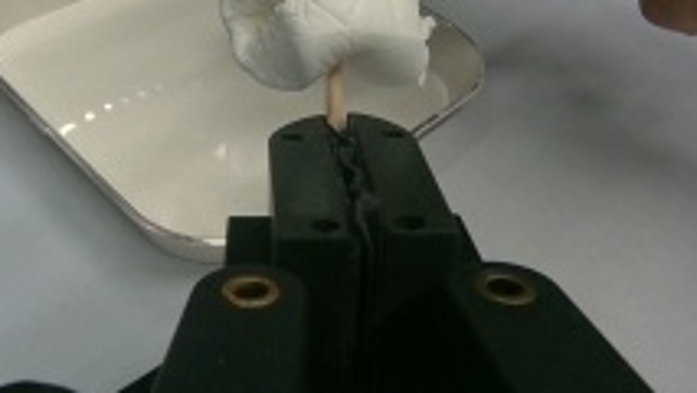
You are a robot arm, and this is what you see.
Prompt: Find the shallow cream tray and give the pixel. It may not be in the frame, in which case answer 'none'.
Response: (70, 90)

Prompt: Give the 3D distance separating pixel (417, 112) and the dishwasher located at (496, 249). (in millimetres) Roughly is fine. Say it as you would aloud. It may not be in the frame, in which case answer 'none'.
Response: none

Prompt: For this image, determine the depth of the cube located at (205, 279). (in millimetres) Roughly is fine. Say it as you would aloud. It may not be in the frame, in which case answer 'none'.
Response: none

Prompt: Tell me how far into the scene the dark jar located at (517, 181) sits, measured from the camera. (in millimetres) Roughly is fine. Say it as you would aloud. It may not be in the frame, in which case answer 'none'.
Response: none

Prompt: Depth reading at pixel (80, 260) in millimetres? Roughly is fine. Say it as you would aloud.
Response: One hundred ninety-nine millimetres.

